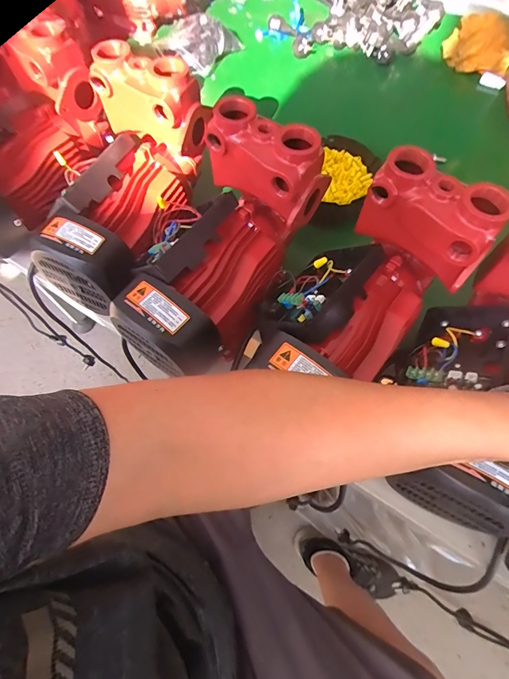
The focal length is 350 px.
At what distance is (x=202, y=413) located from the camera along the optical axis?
0.205 meters

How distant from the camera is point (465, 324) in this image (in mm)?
355

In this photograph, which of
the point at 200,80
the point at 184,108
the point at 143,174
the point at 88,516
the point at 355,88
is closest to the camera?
the point at 88,516

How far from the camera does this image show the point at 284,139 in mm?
320

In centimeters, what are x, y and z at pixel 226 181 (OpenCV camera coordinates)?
(-3.2, -18.0, 39.8)

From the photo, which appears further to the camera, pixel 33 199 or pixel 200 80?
pixel 200 80

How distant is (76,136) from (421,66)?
0.689 metres

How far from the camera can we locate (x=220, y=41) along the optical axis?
64.8 centimetres

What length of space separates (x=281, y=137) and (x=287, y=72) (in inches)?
20.63

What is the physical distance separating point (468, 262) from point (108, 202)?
0.387 metres

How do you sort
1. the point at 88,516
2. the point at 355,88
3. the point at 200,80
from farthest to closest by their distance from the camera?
1. the point at 355,88
2. the point at 200,80
3. the point at 88,516

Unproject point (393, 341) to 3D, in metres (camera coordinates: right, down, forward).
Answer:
(0.139, 0.002, 0.349)

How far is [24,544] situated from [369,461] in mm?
192

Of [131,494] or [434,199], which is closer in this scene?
[131,494]

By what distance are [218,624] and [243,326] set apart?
354mm

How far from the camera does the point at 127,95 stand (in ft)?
1.259

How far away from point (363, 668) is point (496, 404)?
0.471 meters

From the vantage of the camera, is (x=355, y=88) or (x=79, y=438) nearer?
(x=79, y=438)

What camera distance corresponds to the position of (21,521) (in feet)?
0.545

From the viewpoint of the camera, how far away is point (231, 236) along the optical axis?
384mm

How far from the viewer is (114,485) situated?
200 mm

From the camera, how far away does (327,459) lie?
0.216 metres

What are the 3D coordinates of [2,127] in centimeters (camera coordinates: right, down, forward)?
(-33.6, -28.2, 46.6)
